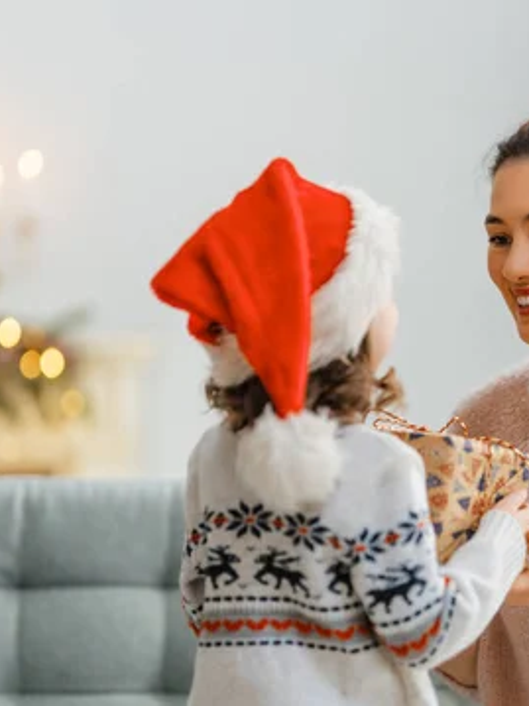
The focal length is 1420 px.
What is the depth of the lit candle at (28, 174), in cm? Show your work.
Edge pixels: (33, 148), (22, 237)
Actual size: about 38.1 cm
Apparent size = sqrt((33 - 22)^2 + (237 - 148)^2) = 90 px
Depth = focal length * actual size / apparent size = 1420 * 38.1 / 90 = 601.1 cm
